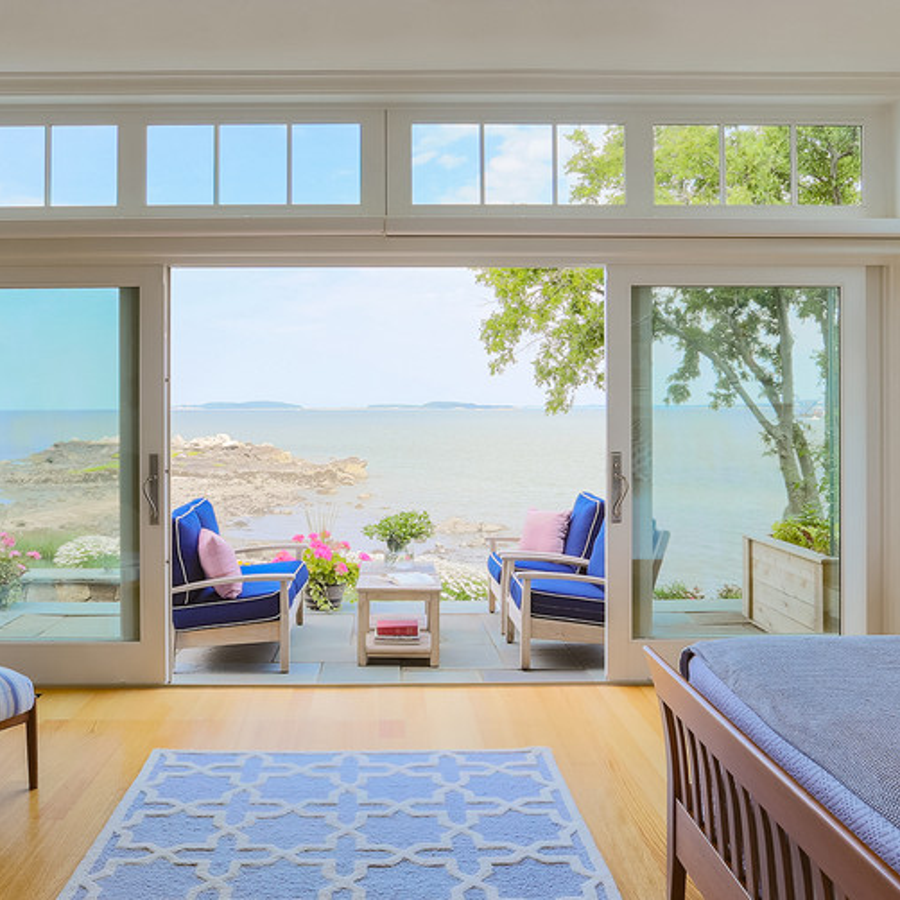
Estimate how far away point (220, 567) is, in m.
4.867
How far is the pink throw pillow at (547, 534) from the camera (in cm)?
567.2
